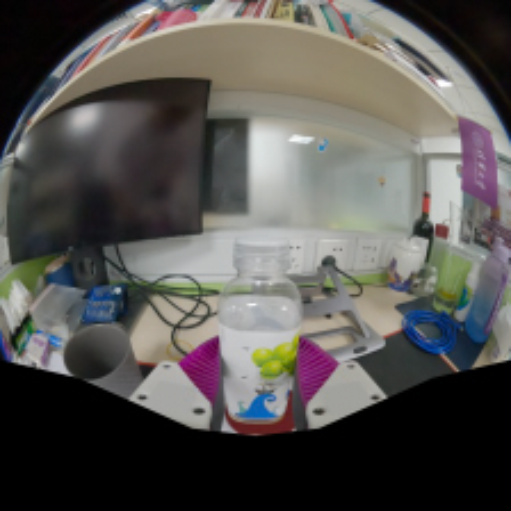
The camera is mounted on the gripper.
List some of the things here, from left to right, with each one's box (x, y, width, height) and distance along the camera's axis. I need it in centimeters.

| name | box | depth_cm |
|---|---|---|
| black cable | [105, 246, 114, 110] | 39.6 |
| silver laptop stand | [287, 265, 99, 98] | 33.2 |

